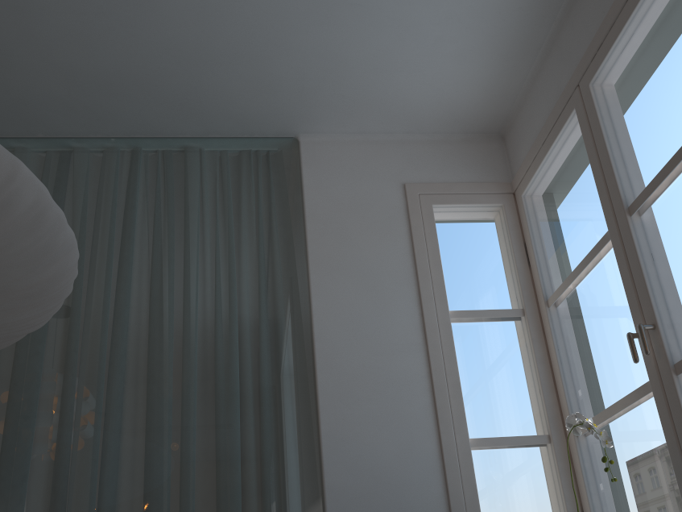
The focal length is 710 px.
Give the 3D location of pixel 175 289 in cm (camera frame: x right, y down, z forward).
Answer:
(-66, 13, 282)

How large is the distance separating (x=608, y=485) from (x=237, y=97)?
114 ft

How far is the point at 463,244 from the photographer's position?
3094cm

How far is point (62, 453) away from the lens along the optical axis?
2.46m

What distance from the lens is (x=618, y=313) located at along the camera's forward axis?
2661 centimetres

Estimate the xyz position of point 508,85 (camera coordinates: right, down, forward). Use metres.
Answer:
(0.70, -0.71, 3.08)

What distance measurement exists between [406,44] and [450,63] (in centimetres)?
22

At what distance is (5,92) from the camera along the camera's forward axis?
284 cm

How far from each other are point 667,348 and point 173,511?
168 cm

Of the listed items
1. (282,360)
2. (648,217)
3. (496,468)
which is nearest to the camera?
(282,360)

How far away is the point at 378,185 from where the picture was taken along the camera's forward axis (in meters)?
3.17

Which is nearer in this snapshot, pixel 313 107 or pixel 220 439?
pixel 220 439

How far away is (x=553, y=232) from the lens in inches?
1399

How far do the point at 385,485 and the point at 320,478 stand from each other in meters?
0.24

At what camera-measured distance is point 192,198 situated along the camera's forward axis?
119 inches

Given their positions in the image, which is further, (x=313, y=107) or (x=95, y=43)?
(x=313, y=107)

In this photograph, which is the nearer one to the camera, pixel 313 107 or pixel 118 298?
pixel 118 298

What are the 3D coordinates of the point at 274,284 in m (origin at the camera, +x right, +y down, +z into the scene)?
(-0.27, 0.11, 2.88)

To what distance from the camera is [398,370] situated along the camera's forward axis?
2758 millimetres

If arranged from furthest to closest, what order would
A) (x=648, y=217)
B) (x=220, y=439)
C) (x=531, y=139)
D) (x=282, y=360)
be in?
(x=648, y=217), (x=531, y=139), (x=282, y=360), (x=220, y=439)

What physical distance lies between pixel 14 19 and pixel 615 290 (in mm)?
26757

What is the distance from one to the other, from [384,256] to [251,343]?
678 mm

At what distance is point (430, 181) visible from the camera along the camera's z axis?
10.5ft
